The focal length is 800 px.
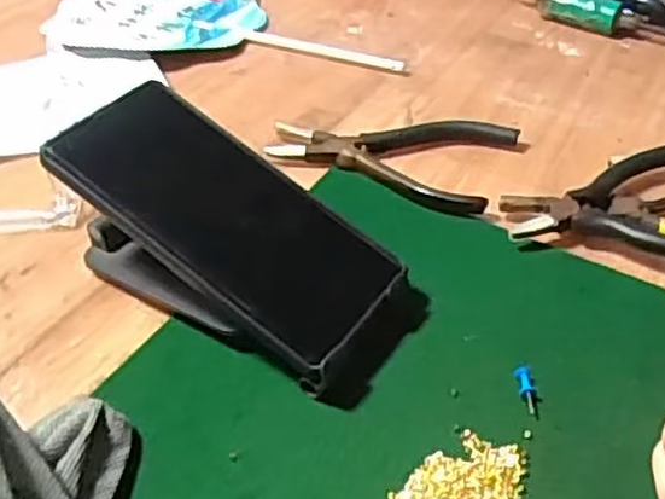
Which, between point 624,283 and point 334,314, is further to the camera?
point 624,283

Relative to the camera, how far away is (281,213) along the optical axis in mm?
389

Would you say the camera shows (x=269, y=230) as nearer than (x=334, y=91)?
Yes

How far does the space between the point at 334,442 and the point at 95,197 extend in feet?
0.49

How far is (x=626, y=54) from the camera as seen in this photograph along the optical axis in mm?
569

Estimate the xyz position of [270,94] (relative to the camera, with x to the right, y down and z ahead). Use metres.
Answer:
(-0.042, -0.106, 0.551)

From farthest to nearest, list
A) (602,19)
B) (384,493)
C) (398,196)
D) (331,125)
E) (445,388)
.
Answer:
1. (602,19)
2. (331,125)
3. (398,196)
4. (445,388)
5. (384,493)

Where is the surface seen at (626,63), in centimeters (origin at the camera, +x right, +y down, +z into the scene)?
(21.5, -13.5, 55.9)

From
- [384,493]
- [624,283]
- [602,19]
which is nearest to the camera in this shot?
[384,493]

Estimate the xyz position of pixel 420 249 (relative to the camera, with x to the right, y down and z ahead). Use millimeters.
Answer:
(47, 0, 426)

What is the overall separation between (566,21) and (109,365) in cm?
41.3

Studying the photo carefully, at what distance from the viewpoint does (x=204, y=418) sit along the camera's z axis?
13.95 inches

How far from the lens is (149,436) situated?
0.35 m

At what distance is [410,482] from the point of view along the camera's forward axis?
32.4 centimetres

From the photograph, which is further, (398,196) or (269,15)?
(269,15)

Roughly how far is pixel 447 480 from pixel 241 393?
97 mm

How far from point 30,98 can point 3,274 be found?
154 mm

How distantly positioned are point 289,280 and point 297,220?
0.04 meters

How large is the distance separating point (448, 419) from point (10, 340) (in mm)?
205

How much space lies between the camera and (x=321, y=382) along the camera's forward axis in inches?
13.70

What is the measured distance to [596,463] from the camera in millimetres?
330

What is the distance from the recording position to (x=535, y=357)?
0.37 m

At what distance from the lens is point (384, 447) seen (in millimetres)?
340
